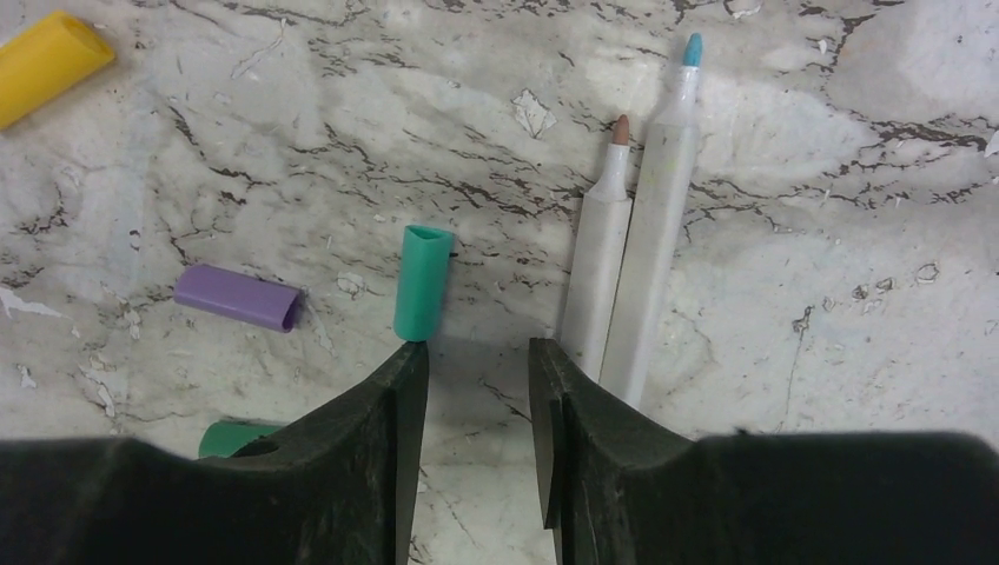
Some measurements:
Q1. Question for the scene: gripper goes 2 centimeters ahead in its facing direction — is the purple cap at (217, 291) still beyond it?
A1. No

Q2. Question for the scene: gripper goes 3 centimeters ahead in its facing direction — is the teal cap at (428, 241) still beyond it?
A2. No

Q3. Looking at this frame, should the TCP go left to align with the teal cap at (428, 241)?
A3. Yes

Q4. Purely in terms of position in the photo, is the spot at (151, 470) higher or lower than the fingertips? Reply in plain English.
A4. The spot at (151, 470) is lower in the photo.

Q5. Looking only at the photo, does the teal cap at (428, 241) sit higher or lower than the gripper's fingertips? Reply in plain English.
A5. In the photo, the teal cap at (428, 241) appears higher than the gripper's fingertips.

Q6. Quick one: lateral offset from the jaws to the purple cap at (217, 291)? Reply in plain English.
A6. 7.1 centimeters to the left.

